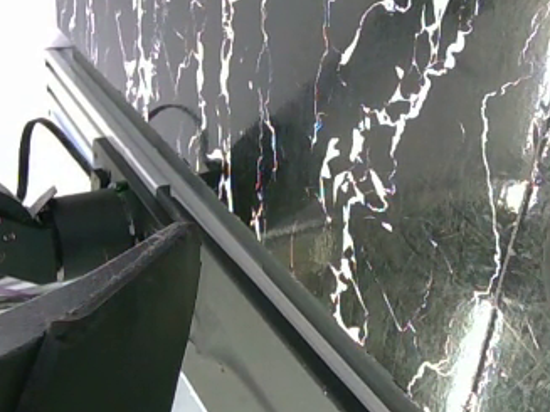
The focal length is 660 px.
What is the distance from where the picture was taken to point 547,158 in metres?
0.18

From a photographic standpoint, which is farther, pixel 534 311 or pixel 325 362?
pixel 325 362

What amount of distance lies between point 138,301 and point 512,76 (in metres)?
0.13

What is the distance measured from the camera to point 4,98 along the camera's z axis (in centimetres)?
75.1

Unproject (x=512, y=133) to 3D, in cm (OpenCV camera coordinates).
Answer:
(7.2, -2.2, 19.3)

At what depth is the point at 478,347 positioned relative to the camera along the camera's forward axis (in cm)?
22.5

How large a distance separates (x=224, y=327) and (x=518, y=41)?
0.28m

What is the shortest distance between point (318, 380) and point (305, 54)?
15.9 centimetres

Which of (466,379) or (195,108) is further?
(195,108)

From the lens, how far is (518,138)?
0.626 feet

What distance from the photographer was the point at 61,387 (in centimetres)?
9.3

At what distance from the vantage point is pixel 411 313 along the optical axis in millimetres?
256

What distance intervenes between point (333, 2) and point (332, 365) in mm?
170

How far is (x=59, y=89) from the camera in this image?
716 millimetres

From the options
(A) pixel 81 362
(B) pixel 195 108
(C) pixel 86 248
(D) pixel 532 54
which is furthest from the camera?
(C) pixel 86 248

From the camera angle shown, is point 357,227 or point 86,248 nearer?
point 357,227

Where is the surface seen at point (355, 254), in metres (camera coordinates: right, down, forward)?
(0.035, 0.021, 0.283)

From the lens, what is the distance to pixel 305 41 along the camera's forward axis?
0.29m

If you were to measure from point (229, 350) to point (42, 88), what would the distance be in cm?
46.8

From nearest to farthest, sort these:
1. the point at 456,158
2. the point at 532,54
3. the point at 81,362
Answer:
1. the point at 81,362
2. the point at 532,54
3. the point at 456,158

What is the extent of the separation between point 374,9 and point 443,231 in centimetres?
8.7

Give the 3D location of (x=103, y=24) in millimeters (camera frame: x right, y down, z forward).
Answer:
(-137, -147, 547)

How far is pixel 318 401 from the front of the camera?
33.3 cm
